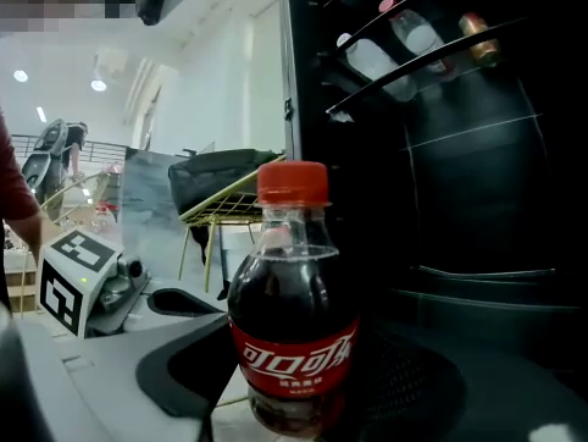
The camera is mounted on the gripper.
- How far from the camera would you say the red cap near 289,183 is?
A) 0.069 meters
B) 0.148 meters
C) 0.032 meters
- A) 0.069 meters
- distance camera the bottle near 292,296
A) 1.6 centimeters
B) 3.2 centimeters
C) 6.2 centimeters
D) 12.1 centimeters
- C) 6.2 centimeters
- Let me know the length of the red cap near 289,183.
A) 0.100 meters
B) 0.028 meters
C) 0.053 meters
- B) 0.028 meters
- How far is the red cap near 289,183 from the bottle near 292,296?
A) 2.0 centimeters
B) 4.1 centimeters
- B) 4.1 centimeters
